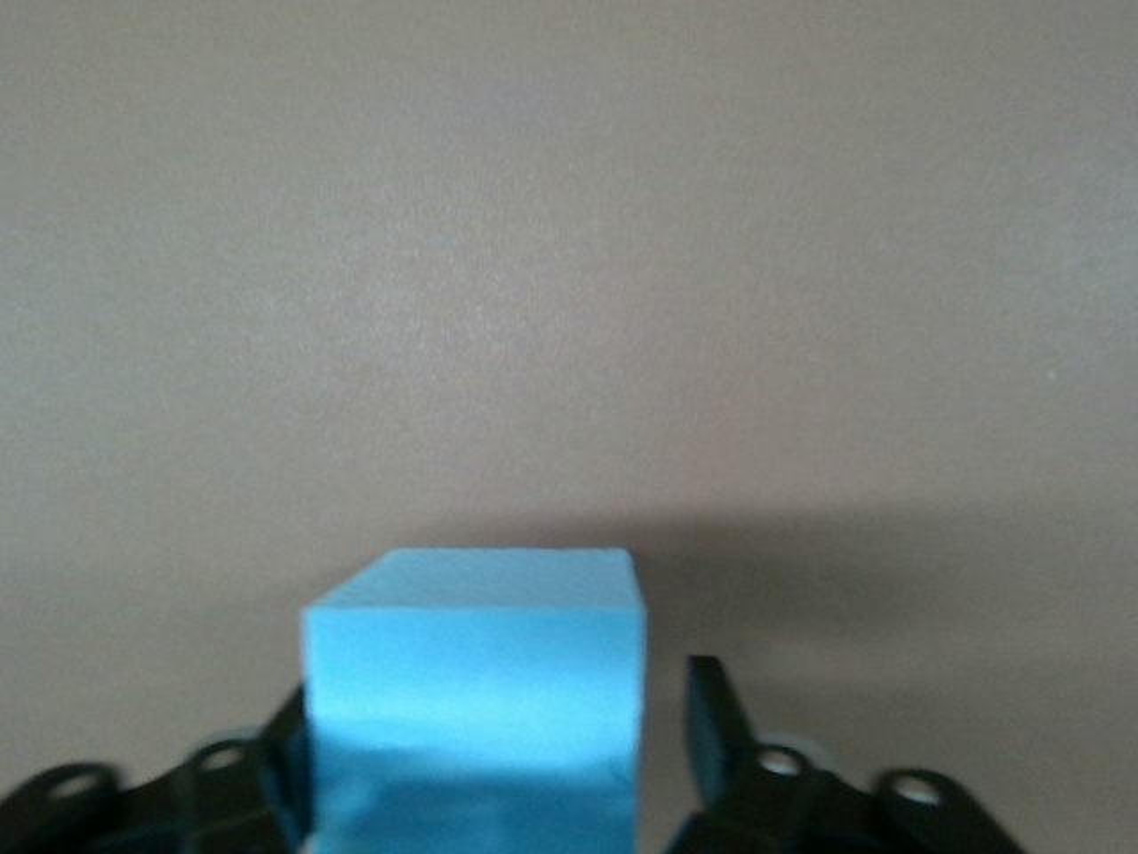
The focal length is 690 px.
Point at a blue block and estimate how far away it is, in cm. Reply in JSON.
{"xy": [475, 675], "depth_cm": 11.4}
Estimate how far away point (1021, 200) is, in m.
0.175
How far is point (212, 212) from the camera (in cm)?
17.8
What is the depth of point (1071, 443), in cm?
17.4
